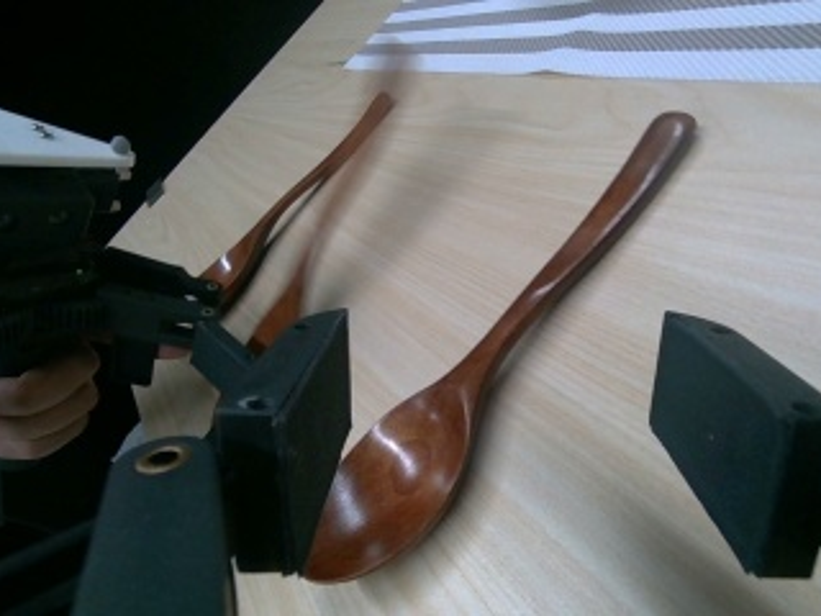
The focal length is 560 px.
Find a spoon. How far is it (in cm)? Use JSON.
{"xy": [401, 468], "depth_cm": 16.2}
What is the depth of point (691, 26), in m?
0.21
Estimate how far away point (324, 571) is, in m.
0.15
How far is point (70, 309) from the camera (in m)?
0.23
